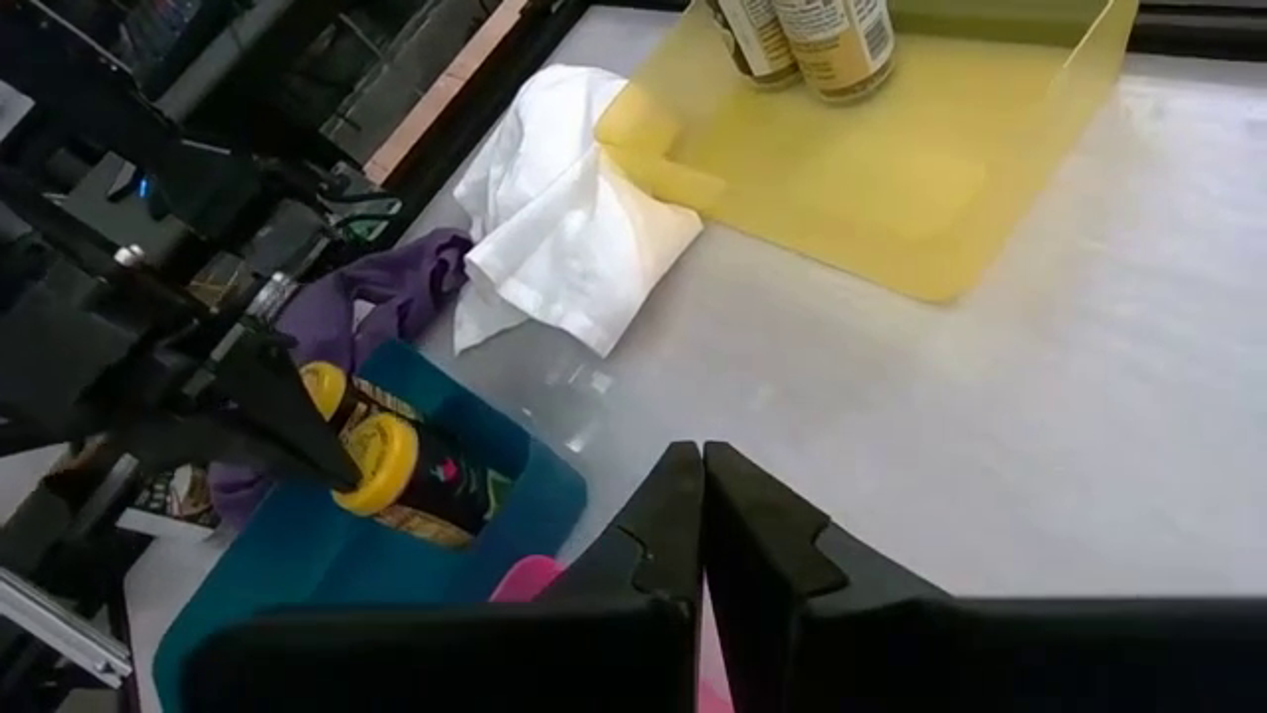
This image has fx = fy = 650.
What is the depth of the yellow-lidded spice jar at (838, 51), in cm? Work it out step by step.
Actual span ≈ 6.1 cm
Opposite edges: (792, 51), (893, 51)
Span in pixels = 893 - 792 = 101 px
Depth = focal length · actual span / span in pixels = 650 · 6.1 / 101 = 39.3 cm
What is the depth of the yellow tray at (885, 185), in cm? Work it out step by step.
Actual span ≈ 25.3 cm
Opposite edges: (610, 150), (1066, 150)
Span in pixels = 1066 - 610 = 456 px
Depth = focal length · actual span / span in pixels = 650 · 25.3 / 456 = 36.1 cm
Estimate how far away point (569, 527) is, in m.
0.362
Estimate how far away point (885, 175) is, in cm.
38.0
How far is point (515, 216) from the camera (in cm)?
42.5
